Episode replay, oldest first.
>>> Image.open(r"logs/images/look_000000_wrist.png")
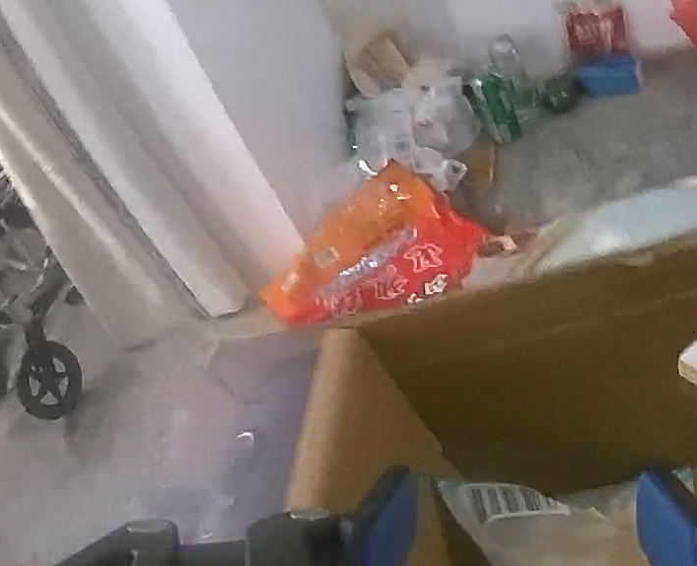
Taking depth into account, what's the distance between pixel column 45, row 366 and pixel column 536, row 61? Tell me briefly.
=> Best guess: 138 cm.
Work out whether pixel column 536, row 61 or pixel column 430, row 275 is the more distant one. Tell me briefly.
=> Probably pixel column 536, row 61.
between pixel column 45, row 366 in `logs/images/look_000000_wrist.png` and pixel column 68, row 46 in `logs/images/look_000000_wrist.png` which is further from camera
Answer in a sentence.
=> It would be pixel column 45, row 366 in `logs/images/look_000000_wrist.png`.
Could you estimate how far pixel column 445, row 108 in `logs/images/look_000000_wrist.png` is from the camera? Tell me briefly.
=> Around 161 cm.
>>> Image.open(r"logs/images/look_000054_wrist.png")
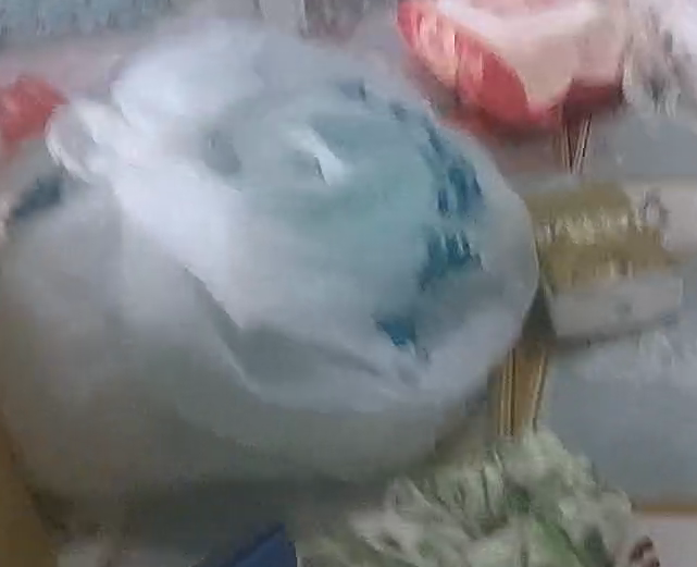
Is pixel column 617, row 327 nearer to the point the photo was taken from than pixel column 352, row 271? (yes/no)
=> no
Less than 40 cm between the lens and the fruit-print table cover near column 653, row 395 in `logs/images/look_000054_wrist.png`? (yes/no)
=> yes
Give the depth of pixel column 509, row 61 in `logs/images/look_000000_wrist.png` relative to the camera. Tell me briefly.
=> 168 cm or so.
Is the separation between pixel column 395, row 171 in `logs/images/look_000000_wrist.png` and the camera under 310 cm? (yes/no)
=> yes
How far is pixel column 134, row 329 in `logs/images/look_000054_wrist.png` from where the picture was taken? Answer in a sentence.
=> The camera is 26 cm from pixel column 134, row 329 in `logs/images/look_000054_wrist.png`.
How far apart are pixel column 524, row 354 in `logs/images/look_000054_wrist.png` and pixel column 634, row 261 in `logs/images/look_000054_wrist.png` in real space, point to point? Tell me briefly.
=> Around 6 cm.
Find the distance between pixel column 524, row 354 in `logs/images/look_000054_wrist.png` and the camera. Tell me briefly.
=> Roughly 31 cm.
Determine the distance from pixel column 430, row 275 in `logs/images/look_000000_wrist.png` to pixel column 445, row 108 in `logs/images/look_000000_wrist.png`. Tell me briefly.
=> Straight line: 46 cm.
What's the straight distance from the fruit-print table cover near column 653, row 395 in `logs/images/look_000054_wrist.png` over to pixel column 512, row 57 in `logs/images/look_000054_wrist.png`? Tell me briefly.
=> Around 24 cm.
